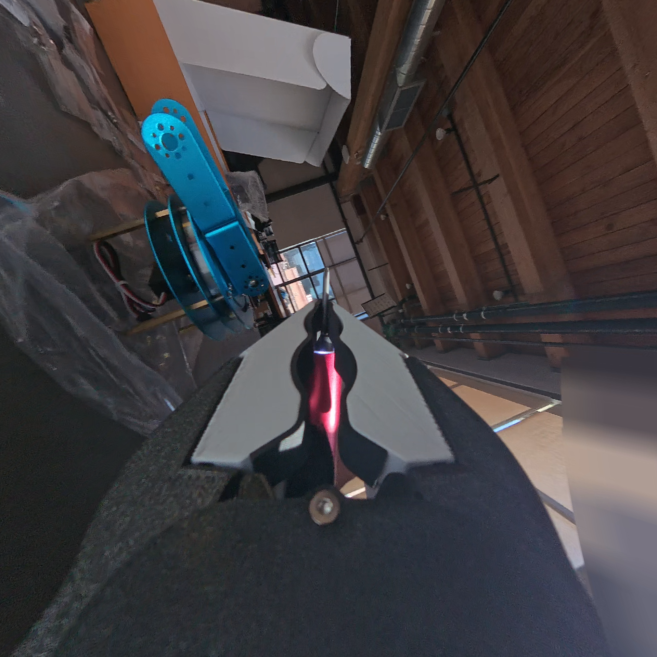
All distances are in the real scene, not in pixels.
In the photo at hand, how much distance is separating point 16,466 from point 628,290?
3369 mm

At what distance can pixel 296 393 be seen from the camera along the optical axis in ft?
0.264

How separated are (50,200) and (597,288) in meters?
3.475

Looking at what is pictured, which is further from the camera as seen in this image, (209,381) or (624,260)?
(624,260)

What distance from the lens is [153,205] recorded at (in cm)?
20.2

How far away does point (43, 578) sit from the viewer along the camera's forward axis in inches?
3.87

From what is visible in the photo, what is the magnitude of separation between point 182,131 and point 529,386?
3.420 m

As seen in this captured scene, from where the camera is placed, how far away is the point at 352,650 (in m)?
0.037

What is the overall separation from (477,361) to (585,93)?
116.16 inches

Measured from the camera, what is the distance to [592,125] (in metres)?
2.075

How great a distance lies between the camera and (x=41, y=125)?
0.187 meters

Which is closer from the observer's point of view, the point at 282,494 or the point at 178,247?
the point at 282,494

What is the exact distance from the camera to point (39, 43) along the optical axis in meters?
0.216

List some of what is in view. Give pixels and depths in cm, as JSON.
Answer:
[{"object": "red pen-shaped screwdriver", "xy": [325, 387], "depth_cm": 13.2}]

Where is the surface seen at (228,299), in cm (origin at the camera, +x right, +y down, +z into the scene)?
(-7.1, -2.0, 19.4)

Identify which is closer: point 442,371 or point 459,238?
point 459,238

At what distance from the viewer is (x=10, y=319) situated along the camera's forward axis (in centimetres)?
11.9

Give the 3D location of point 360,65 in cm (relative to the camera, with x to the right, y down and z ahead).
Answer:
(52.5, -426.1, 447.2)
